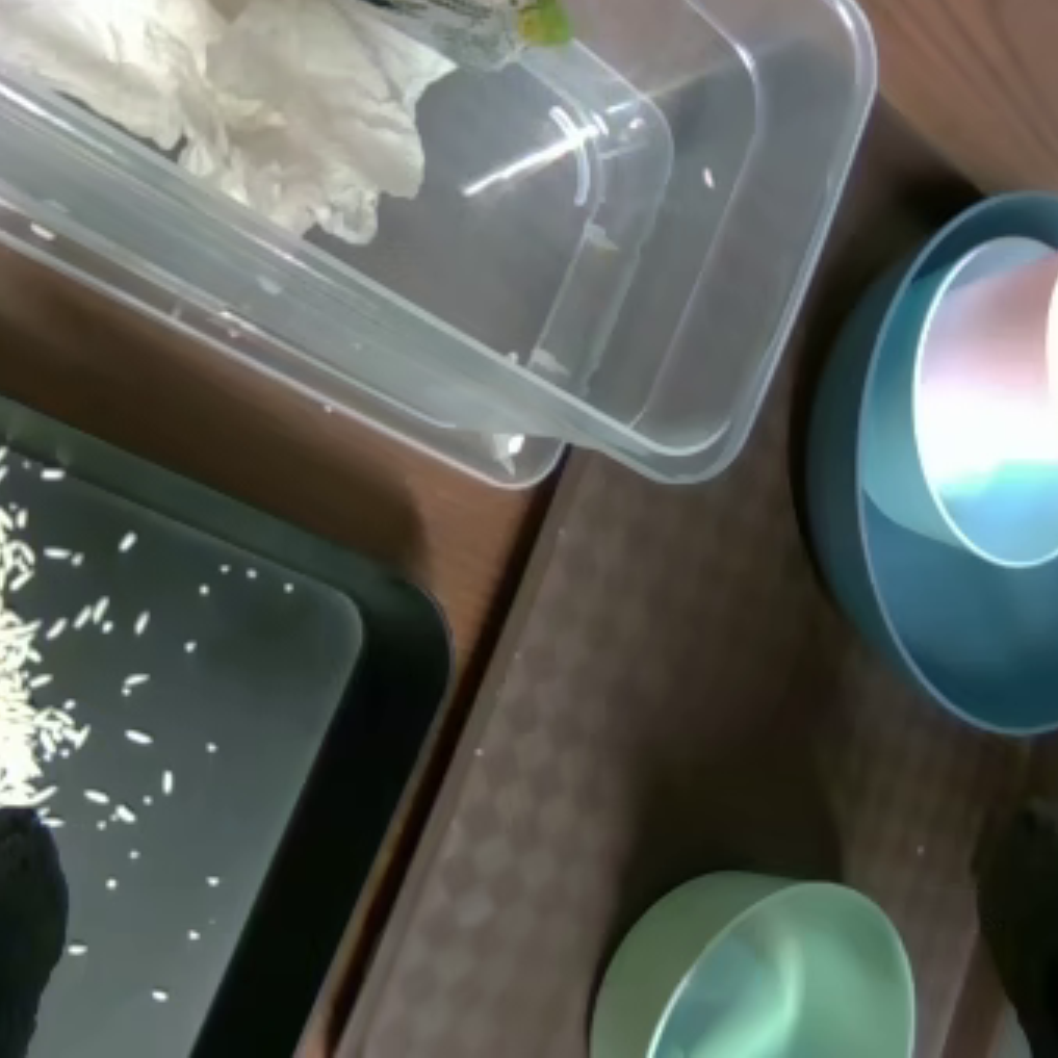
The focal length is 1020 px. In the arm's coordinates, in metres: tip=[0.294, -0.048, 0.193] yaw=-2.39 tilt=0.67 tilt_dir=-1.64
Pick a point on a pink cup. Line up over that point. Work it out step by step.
Pink cup: at (1056, 376)
Spot straight below the gripper: (127, 609)
Offset right in the picture ~ 0.254 m
Offset up in the picture ~ 0.070 m
Picture right, in the arm's axes = (cos(yaw), sin(yaw)) = (cos(-2.39), sin(-2.39)) = (-0.731, -0.683)
Picture up, in the arm's axes = (-sin(yaw), cos(yaw)) = (0.683, -0.731)
Move = offset right * picture right + offset up * picture up = 0.254 * (-0.731, -0.683) + 0.070 * (0.683, -0.731) = (-0.138, -0.225) m
Target = tip + move = (0.294, -0.048) + (-0.138, -0.225) = (0.156, -0.273) m
Distance to move = sqrt((-0.138)**2 + (-0.225)**2) = 0.264 m
Lined up to begin with (within 0.02 m)? 0.264 >= 0.02, so no
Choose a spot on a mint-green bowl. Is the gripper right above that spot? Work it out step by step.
Mint-green bowl: at (759, 965)
Spot straight below the gripper: (127, 609)
Offset right in the picture ~ 0.221 m
Offset up in the picture ~ -0.143 m
Picture right, in the arm's axes = (cos(yaw), sin(yaw)) = (cos(-2.39), sin(-2.39)) = (-0.731, -0.683)
Picture up, in the arm's axes = (-sin(yaw), cos(yaw)) = (0.683, -0.731)
Move = offset right * picture right + offset up * picture up = 0.221 * (-0.731, -0.683) + (-0.143) * (0.683, -0.731) = (-0.259, -0.046) m
Target = tip + move = (0.294, -0.048) + (-0.259, -0.046) = (0.035, -0.094) m
Distance to move = sqrt((-0.259)**2 + (-0.046)**2) = 0.263 m
Lined up (within 0.02 m)? 0.263 >= 0.02, so no
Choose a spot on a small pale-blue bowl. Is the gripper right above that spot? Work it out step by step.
Small pale-blue bowl: at (1015, 638)
Spot straight below the gripper: (127, 609)
Offset right in the picture ~ 0.338 m
Offset up in the picture ~ -0.026 m
Picture right, in the arm's axes = (cos(yaw), sin(yaw)) = (cos(-2.39), sin(-2.39)) = (-0.731, -0.683)
Picture up, in the arm's axes = (-sin(yaw), cos(yaw)) = (0.683, -0.731)
Move = offset right * picture right + offset up * picture up = 0.338 * (-0.731, -0.683) + (-0.026) * (0.683, -0.731) = (-0.265, -0.212) m
Target = tip + move = (0.294, -0.048) + (-0.265, -0.212) = (0.029, -0.260) m
Distance to move = sqrt((-0.265)**2 + (-0.212)**2) = 0.339 m
Lined up (within 0.02 m)? 0.339 >= 0.02, so no
